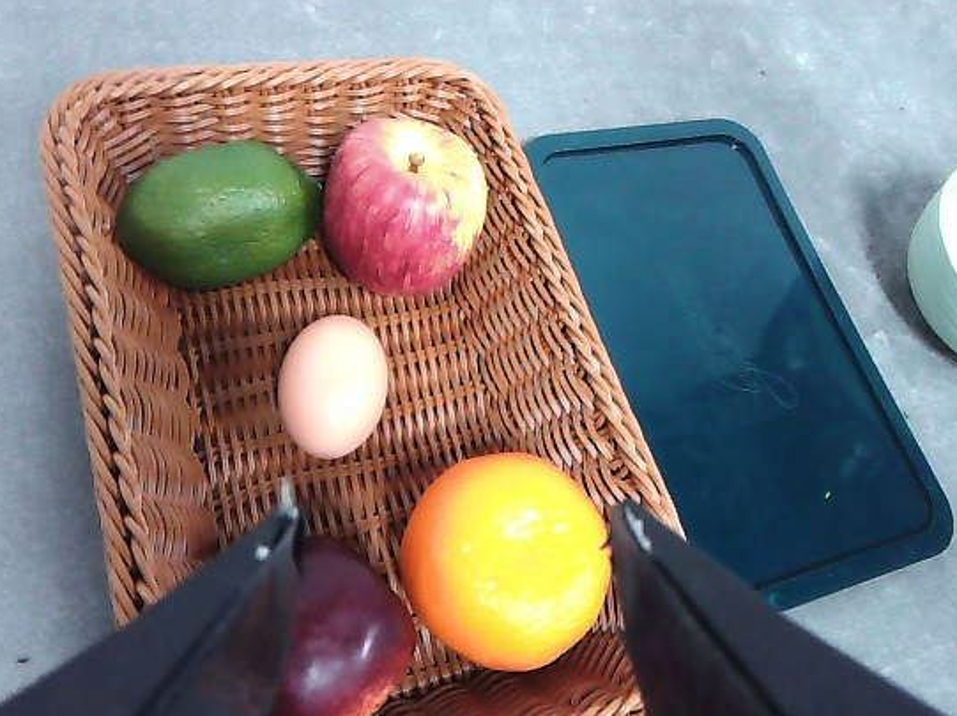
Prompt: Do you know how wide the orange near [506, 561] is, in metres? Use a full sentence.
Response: The span of the orange near [506, 561] from edge to edge is 0.075 m.

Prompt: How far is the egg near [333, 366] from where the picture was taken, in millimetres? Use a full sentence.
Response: Seen from the camera, the egg near [333, 366] lies at a depth of 317 mm.

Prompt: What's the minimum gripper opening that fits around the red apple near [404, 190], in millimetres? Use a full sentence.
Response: From the image, the width of the red apple near [404, 190] is estimated at 68 mm.

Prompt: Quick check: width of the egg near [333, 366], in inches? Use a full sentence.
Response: The breadth of the egg near [333, 366] is about 1.7 in.

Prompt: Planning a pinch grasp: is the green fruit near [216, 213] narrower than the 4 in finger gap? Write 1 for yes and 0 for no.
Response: 1

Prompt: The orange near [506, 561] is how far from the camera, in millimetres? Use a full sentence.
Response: Relative to the camera, the orange near [506, 561] sits at a depth of 280 mm.

